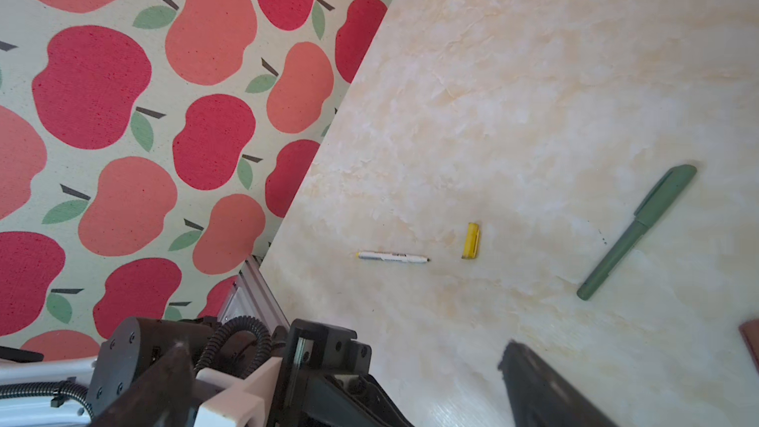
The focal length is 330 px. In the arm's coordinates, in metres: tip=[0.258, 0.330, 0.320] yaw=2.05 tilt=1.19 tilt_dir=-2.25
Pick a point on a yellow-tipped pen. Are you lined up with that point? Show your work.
Yellow-tipped pen: at (392, 256)
Spot straight below the gripper: (599, 390)
Error right in the image: about -0.198 m
Error up in the image: about 0.152 m
Image right, in the arm's axes = (cos(yaw), sin(yaw)) = (cos(2.05), sin(2.05)) = (-0.461, 0.887)
Image up, in the arm's axes = (-sin(yaw), cos(yaw)) = (-0.887, -0.461)
Move = error right * image right + error up * image up = -0.198 * (-0.461, 0.887) + 0.152 * (-0.887, -0.461) = (-0.044, -0.246) m
Target = tip + move = (0.258, 0.330) + (-0.044, -0.246) = (0.214, 0.084) m
Length of the move = sqrt((-0.044)^2 + (-0.246)^2) = 0.250 m
Lined up (within 0.02 m)? 0.250 >= 0.02, so no
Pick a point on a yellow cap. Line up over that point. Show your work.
Yellow cap: at (472, 240)
Spot straight below the gripper: (599, 390)
Error right in the image: about -0.080 m
Error up in the image: about 0.143 m
Image right, in the arm's axes = (cos(yaw), sin(yaw)) = (cos(2.05), sin(2.05)) = (-0.461, 0.887)
Image up, in the arm's axes = (-sin(yaw), cos(yaw)) = (-0.887, -0.461)
Move = error right * image right + error up * image up = -0.080 * (-0.461, 0.887) + 0.143 * (-0.887, -0.461) = (-0.090, -0.137) m
Target = tip + move = (0.258, 0.330) + (-0.090, -0.137) = (0.168, 0.193) m
Length of the move = sqrt((-0.090)^2 + (-0.137)^2) = 0.164 m
Lined up already (within 0.02 m)? 0.164 >= 0.02, so no
